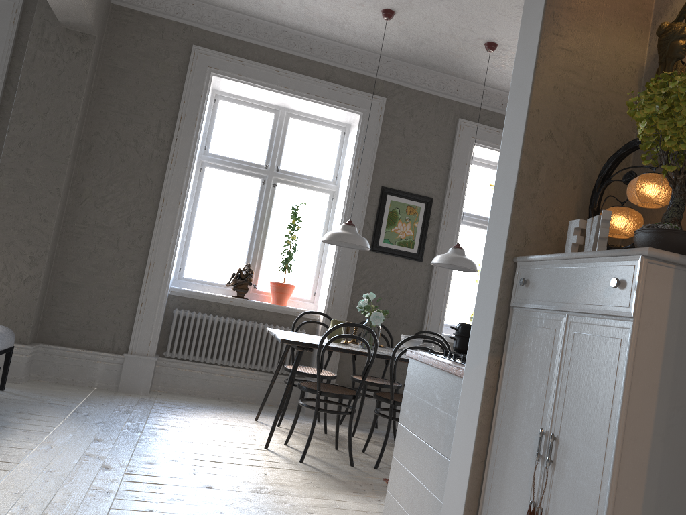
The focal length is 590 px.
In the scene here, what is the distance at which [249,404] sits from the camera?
528 cm

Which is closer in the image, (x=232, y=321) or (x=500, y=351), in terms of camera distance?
(x=500, y=351)

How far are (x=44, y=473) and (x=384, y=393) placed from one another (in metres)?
2.23

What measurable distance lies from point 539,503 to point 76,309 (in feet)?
13.9

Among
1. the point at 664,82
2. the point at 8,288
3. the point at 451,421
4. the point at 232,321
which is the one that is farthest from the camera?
the point at 232,321

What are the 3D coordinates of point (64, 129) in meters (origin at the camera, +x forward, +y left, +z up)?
(4.64, 2.38, 1.00)

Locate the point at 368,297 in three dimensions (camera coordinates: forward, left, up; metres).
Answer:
(4.40, 0.00, -0.30)

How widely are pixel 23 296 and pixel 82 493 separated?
2466mm

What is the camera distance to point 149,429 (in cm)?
386

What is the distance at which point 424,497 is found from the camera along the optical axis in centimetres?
247

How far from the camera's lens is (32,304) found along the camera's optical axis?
4540 mm

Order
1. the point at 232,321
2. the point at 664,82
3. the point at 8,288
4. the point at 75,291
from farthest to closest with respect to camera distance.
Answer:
the point at 232,321
the point at 75,291
the point at 8,288
the point at 664,82

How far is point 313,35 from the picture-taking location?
522 centimetres

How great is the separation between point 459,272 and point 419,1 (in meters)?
6.11

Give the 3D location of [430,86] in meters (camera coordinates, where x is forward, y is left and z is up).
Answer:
(5.67, -0.59, 1.63)

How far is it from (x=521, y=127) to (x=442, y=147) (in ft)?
11.8

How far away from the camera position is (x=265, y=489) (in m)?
3.09

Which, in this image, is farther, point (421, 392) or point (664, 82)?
point (421, 392)

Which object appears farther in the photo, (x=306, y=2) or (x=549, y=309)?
(x=306, y=2)

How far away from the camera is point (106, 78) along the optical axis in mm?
4924

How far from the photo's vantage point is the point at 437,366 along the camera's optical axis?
8.46 feet

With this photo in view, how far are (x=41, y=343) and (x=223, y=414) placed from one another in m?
1.55

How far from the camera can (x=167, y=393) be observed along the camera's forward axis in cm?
511
